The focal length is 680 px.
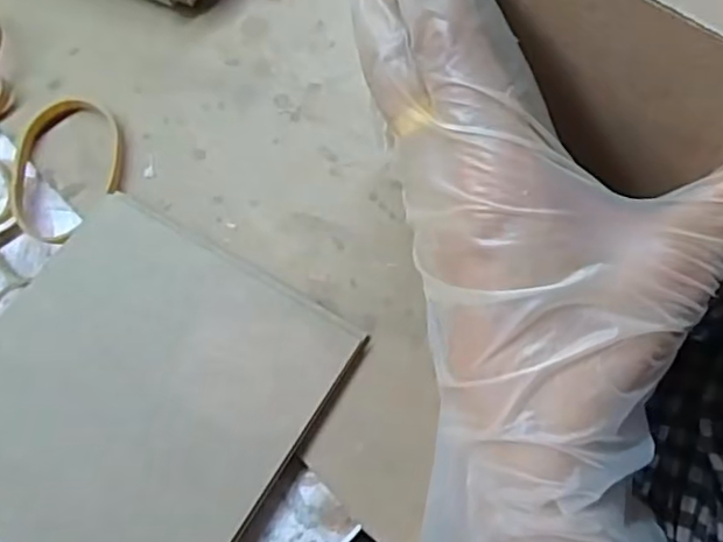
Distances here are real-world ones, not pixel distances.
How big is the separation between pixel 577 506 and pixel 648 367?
0.04 meters

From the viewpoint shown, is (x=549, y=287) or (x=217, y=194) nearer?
(x=549, y=287)

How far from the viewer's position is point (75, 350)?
0.23 metres

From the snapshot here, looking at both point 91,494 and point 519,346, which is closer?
point 519,346

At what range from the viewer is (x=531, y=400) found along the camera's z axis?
0.16 meters

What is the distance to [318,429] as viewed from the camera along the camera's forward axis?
22.5 cm

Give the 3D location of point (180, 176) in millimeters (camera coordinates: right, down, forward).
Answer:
(-67, -35, 264)

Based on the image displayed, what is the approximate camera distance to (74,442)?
0.730 ft

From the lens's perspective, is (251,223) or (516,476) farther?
(251,223)

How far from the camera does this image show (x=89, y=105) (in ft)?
0.91

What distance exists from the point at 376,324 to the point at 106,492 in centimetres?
9.7

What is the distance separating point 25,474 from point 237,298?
3.21 inches

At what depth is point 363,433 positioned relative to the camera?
0.22m

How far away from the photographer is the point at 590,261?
0.16m

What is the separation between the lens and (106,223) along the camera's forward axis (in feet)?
0.82

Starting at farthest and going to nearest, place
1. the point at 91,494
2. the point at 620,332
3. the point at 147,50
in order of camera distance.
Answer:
the point at 147,50
the point at 91,494
the point at 620,332

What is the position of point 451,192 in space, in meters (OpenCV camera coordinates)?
(0.023, -0.019, 0.168)

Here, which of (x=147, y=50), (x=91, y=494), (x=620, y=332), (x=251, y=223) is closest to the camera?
(x=620, y=332)

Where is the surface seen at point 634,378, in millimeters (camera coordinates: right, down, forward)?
(67, 26, 158)

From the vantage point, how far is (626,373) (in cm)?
15.8

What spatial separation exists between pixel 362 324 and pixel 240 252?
52mm

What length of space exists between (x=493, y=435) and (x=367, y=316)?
7.9 centimetres

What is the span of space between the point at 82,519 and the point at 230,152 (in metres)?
0.14
